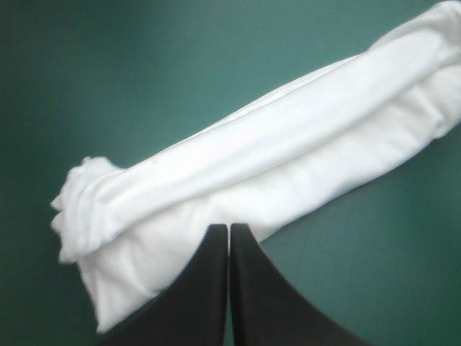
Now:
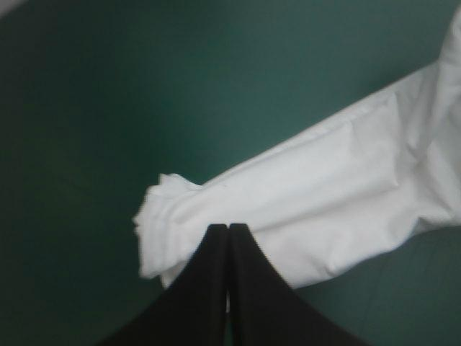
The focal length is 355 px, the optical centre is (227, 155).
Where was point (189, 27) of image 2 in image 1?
[133, 18]
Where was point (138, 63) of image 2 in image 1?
[79, 47]
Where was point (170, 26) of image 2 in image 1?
[113, 16]
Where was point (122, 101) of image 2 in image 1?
[61, 82]
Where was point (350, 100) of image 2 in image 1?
[281, 84]
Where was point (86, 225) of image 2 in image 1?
[16, 206]
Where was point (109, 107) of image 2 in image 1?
[46, 87]
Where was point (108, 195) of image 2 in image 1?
[43, 175]
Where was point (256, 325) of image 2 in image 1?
on the gripper
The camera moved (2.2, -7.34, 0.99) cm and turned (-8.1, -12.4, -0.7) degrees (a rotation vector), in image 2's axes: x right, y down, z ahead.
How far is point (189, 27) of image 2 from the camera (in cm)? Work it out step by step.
Match in image 1: (133, 18)
Lens distortion: small
Without the rotation = (133, 18) rotated by (8.1, 12.4, 0.7) degrees = (211, -38)
Shift in y = -38 - 27 = -65 px
Pixels from centre = -38 - 155 = -193 px
Depth = (focal length * move down - pixels from centre * move ahead) / shift = (355 * (-7.34) - (-193) * 0.99) / (-65) = (-2605.7 - (-191.07)) / (-65) = -2414.63 / (-65) = 37.1 cm
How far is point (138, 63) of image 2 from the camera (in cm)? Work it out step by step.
Match in image 1: (79, 47)
Lens distortion: small
Without the rotation = (79, 47) rotated by (8.1, 12.4, 0.7) degrees = (159, -3)
Shift in y = -3 - 63 = -66 px
Pixels from centre = -3 - 155 = -158 px
Depth = (focal length * move down - pixels from centre * move ahead) / shift = (355 * (-7.34) - (-158) * 0.99) / (-66) = (-2605.7 - (-156.42)) / (-66) = -2449.28 / (-66) = 37.1 cm
